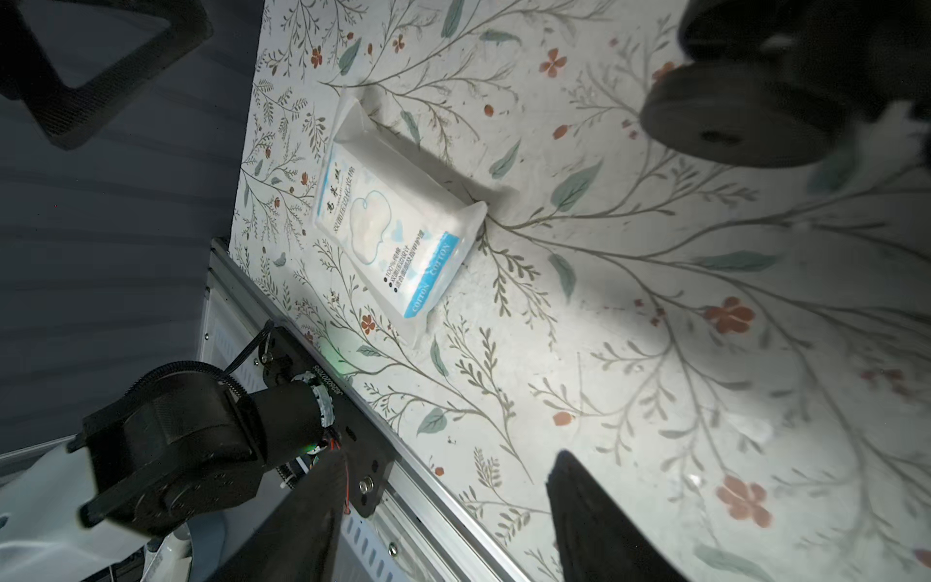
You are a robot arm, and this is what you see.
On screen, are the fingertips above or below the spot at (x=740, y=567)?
above

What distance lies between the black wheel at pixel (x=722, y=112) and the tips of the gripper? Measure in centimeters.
13.1 cm

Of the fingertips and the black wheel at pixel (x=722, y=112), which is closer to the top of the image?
the black wheel at pixel (x=722, y=112)

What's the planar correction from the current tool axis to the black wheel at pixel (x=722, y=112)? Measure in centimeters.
right: 8.6 cm; up: 8.7 cm

